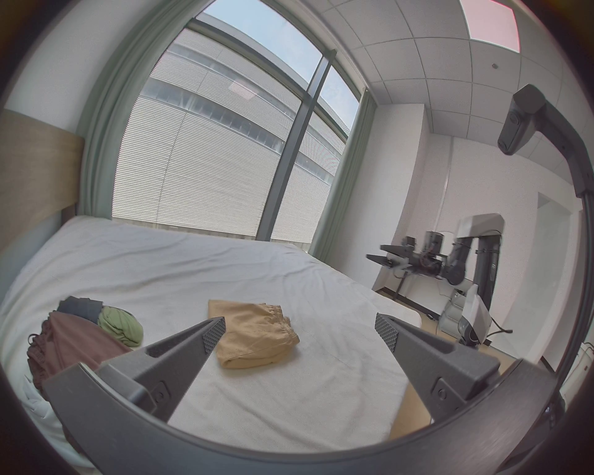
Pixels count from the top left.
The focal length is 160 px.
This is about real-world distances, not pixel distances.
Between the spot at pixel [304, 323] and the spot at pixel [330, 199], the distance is 5.6 ft.
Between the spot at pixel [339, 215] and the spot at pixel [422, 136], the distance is 5.8 ft.
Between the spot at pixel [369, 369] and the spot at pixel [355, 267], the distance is 5.9 ft.
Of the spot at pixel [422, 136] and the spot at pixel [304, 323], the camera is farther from the spot at pixel [422, 136].
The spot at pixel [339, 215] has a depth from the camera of 7.2 ft.
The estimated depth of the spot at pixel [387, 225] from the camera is 6.2 ft.
